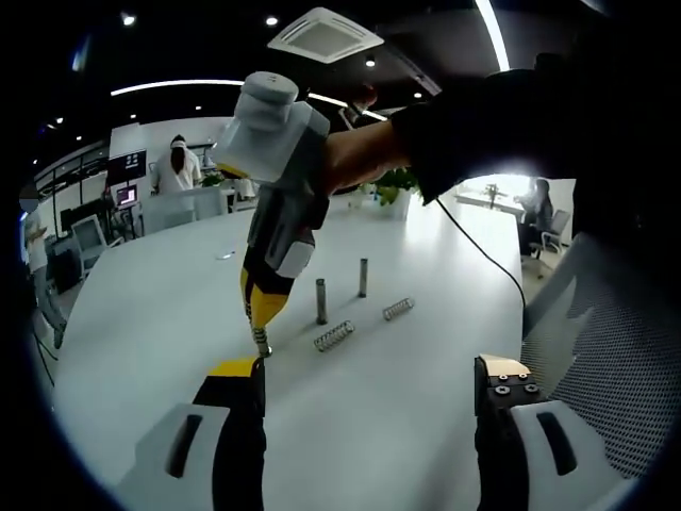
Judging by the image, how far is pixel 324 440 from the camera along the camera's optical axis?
13.0 centimetres

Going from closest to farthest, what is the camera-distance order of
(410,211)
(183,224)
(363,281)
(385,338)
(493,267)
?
(385,338)
(363,281)
(493,267)
(183,224)
(410,211)

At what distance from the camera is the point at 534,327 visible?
0.251 metres

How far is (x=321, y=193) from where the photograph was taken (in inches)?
5.83

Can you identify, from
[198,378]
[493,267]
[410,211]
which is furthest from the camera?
[410,211]

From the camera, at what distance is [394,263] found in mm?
470

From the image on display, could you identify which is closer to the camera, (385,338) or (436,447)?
(436,447)

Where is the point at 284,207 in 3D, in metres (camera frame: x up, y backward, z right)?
(0.039, -0.151, -0.055)

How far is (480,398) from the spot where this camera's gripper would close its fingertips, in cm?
6.4

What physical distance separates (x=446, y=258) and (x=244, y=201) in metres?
2.434

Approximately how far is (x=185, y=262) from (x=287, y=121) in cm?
48.2

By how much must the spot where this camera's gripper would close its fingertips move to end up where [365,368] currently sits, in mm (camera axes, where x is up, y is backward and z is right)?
(-49, -91, 1)

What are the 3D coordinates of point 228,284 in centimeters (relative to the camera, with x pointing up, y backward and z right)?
(-4.0, -34.1, -23.3)

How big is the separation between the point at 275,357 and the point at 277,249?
0.415 ft

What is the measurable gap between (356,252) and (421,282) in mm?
184

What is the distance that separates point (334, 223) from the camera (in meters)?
0.783

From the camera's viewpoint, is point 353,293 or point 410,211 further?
point 410,211

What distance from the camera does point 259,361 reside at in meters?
0.096

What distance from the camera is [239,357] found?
20.0 centimetres

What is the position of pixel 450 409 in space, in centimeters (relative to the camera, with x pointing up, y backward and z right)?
(-13.1, -15.7, 7.9)

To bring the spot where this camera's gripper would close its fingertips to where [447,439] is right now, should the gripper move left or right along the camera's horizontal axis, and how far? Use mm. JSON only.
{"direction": "right", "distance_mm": 65}

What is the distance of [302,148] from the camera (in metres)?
0.124

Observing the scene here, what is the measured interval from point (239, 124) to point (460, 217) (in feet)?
3.607

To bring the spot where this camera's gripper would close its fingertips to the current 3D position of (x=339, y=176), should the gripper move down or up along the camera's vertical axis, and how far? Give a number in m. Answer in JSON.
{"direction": "up", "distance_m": 0.121}

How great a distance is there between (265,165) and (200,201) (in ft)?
3.501

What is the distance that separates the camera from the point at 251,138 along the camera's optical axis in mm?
103

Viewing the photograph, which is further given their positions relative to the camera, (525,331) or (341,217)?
(341,217)
